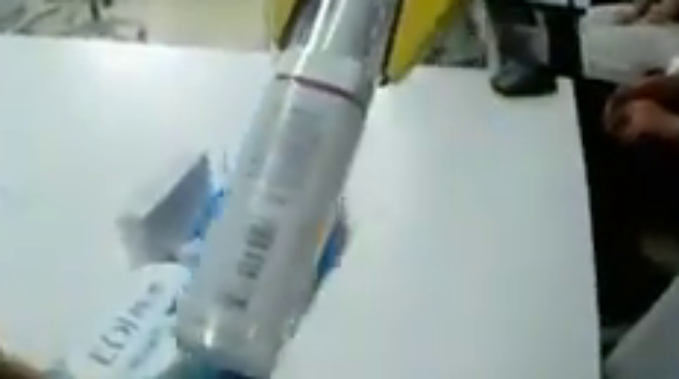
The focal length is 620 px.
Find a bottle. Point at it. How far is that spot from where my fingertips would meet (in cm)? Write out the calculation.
Where the fingertips would meet: at (308, 342), depth: about 12.4 cm
Bottle: at (257, 271), depth: about 15.5 cm
Forward = object depth - fingertip depth = 15.5 - 12.4 = 3.1 cm
Right of the fingertips: about -1.4 cm
Down from the fingertips: about -0.7 cm
Straight-line distance = sqrt(forward^2 + right^2 + down^2) = sqrt(3.1^2 + (-1.4)^2 + (-0.7)^2) = 3.5 cm
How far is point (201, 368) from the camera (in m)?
0.34
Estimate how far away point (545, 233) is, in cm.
53.6
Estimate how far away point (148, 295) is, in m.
0.38
